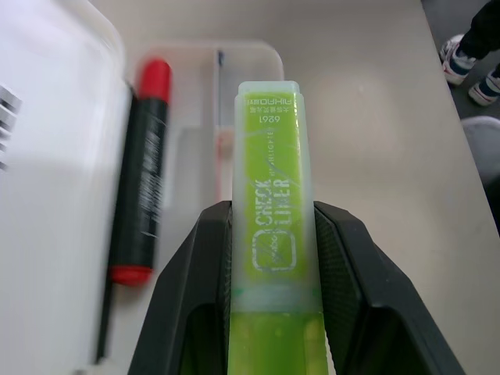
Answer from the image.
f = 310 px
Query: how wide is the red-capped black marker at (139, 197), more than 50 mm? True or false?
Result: false
